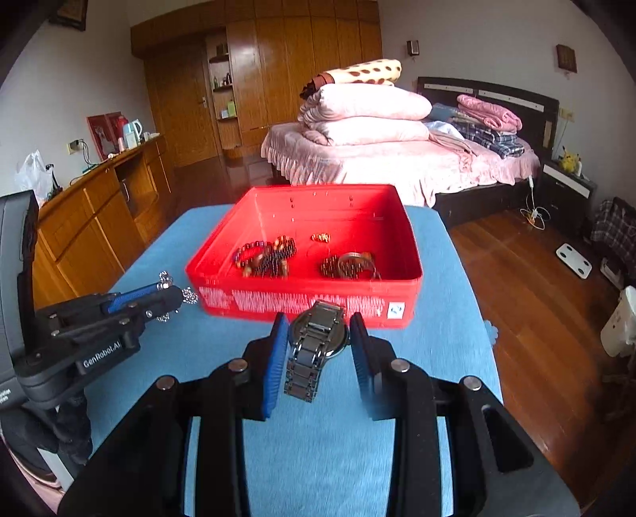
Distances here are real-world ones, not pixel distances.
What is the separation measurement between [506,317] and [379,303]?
93.5 centimetres

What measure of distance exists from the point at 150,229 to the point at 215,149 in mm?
2602

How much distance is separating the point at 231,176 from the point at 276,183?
2.378ft

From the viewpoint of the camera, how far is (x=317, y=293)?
22.4 cm

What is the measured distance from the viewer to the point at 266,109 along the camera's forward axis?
2.833 metres

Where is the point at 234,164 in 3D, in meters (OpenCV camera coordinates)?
(-1.160, -1.330, 3.046)

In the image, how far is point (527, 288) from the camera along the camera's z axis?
87.1cm

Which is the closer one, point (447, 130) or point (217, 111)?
point (447, 130)

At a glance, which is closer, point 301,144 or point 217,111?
point 301,144

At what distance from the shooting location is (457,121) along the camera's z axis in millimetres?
1377

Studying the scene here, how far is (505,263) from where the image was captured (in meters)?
1.025

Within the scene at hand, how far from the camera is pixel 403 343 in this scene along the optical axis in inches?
9.03

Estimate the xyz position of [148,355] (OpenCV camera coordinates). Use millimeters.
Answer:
(-208, 116, 229)

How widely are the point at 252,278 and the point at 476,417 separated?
209mm

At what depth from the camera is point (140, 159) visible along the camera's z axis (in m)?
1.407

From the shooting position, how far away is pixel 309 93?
109.1 cm

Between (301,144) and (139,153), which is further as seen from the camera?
(139,153)

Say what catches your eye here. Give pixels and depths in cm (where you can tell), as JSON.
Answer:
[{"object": "blue table", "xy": [449, 350], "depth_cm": 21.4}, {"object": "red box", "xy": [302, 302], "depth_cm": 23.7}, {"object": "wooden sideboard", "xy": [99, 207]}, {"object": "grey metal wristwatch", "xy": [314, 346], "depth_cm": 10.8}]
